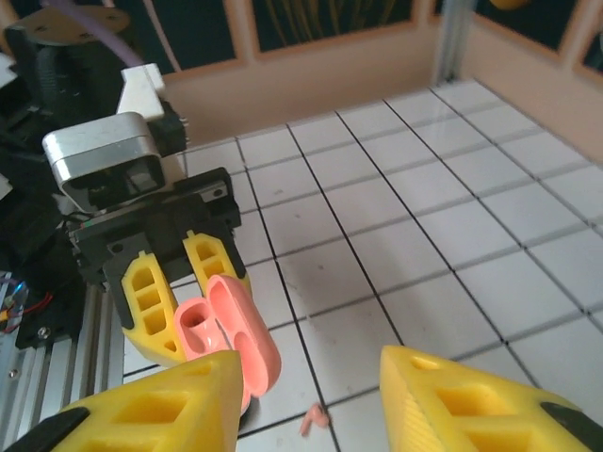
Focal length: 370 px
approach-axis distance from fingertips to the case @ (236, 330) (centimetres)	6.3
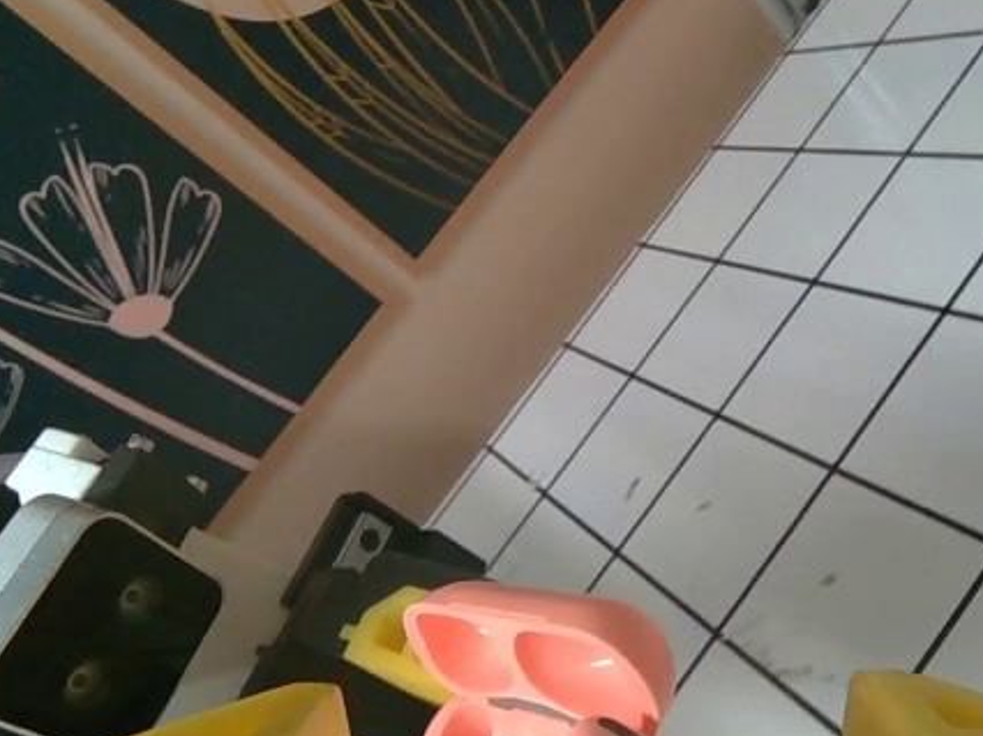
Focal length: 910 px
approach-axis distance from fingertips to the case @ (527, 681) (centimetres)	4.6
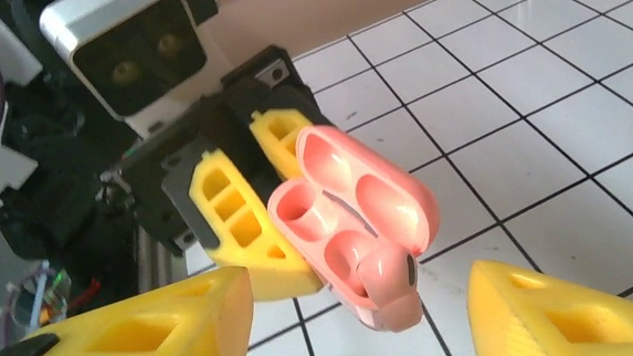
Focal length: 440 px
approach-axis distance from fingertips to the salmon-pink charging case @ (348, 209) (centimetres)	4.4
